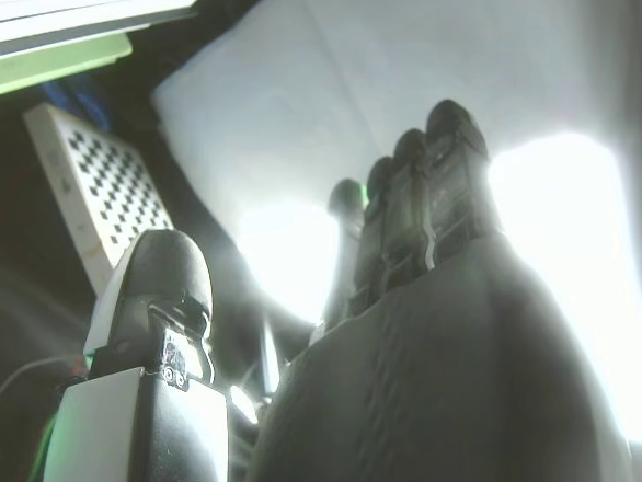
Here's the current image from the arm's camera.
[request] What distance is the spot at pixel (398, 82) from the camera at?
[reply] Maybe 0.296 m.
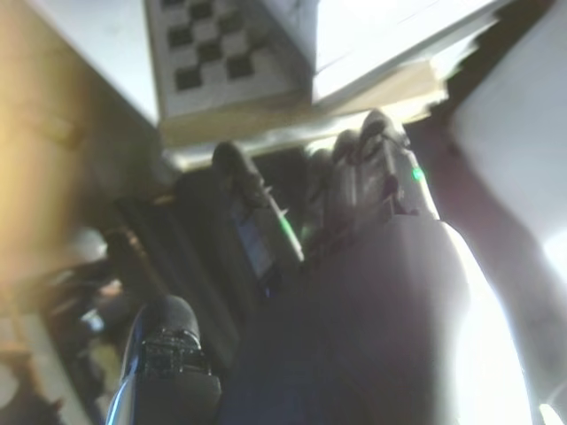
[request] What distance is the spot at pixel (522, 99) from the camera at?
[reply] Maybe 0.328 m.
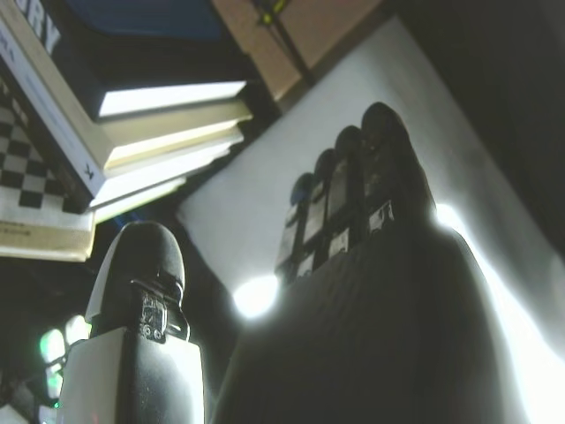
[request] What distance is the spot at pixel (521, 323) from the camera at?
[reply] Maybe 0.418 m.
